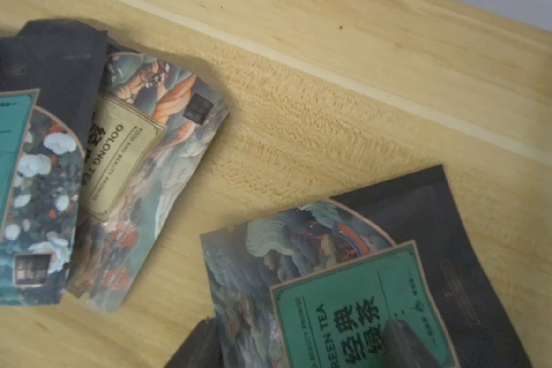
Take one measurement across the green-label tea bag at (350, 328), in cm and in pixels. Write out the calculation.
Physical size: about 8.8 cm
Opposite edges: (224, 365), (491, 288)
Size in the image = sqrt((491 - 224)^2 + (365 - 288)^2) = 278 px
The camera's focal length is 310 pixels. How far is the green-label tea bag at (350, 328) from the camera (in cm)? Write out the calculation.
Distance from the camera = focal length * physical size / size in the image = 310 * 8.8 / 278 = 9.8 cm
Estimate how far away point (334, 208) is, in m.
0.11
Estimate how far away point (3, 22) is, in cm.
13.2
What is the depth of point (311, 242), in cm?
10.1
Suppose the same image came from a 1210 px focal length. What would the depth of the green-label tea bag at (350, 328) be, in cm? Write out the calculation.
Distance from the camera = focal length * physical size / size in the image = 1210 * 8.8 / 278 = 38.3 cm
